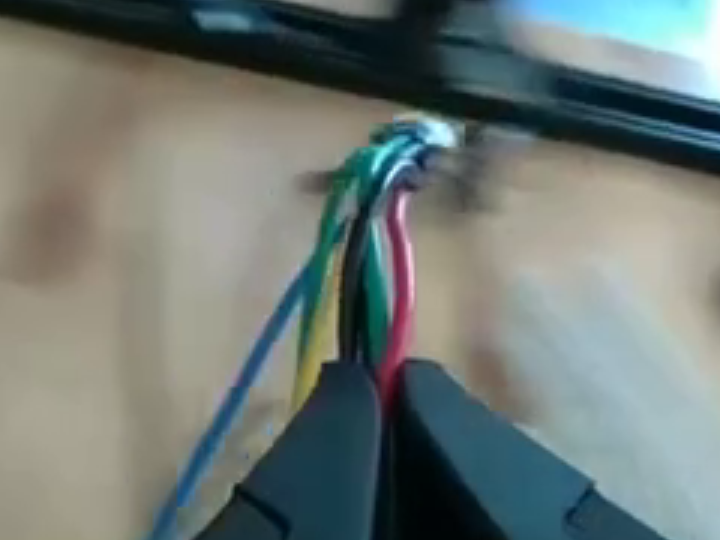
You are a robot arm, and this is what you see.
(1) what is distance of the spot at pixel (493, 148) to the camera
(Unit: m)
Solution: ~0.591 meters
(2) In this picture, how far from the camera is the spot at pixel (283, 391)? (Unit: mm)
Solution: ~431 millimeters
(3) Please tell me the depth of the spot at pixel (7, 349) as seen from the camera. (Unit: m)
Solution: ~0.415 meters
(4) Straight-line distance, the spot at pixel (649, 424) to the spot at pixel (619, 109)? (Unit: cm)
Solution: ~25.8 centimeters
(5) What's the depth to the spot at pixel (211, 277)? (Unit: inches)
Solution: ~18.6 inches
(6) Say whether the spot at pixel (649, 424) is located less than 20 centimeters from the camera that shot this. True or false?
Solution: False
